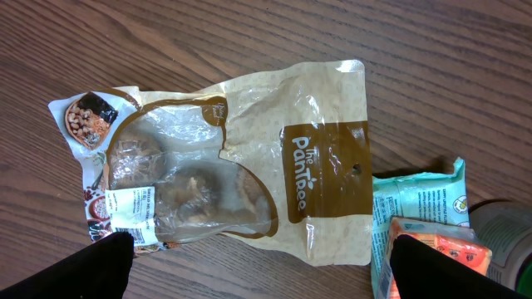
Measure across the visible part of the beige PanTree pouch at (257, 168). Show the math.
True size ≈ 21.7 cm
Edge pixels: (83, 182), (370, 160)
Size in pixels = √((370 − 83)² + (182 − 160)²) = 288 px
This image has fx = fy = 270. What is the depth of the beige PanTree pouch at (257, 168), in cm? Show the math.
Depth = focal length × true size / size in pixels = 270 × 21.7 / 288 = 20.3 cm
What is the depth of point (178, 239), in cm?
21.2
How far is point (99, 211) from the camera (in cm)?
21.1
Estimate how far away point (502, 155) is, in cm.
20.4
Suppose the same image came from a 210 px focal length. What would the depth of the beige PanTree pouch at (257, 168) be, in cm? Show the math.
Depth = focal length × true size / size in pixels = 210 × 21.7 / 288 = 15.8 cm
